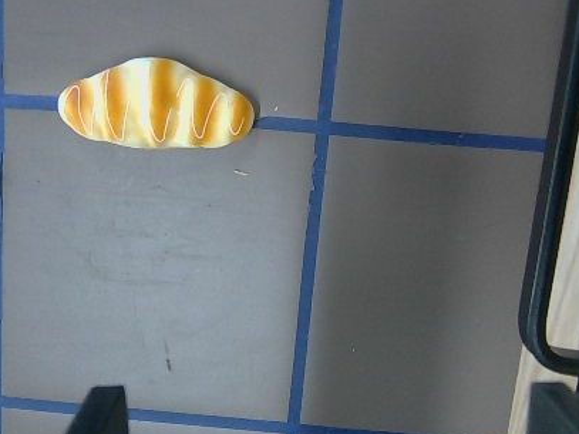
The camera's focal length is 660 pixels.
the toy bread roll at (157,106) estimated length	14.0 centimeters
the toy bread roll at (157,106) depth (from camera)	47.0 centimeters
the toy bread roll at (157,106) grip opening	6.4 centimeters
